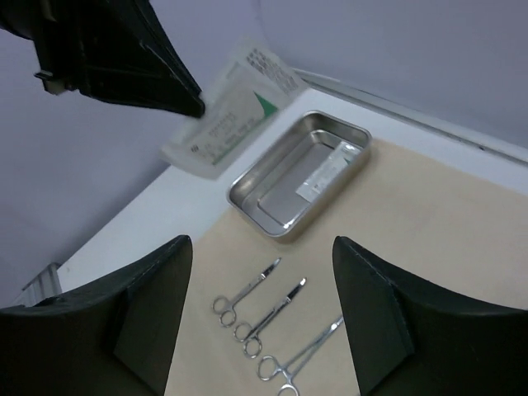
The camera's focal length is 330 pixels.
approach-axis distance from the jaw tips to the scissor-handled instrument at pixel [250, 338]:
6.0 centimeters
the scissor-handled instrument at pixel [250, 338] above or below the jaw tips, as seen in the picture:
Below
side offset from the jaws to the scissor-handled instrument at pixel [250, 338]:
Left 1.4 centimeters
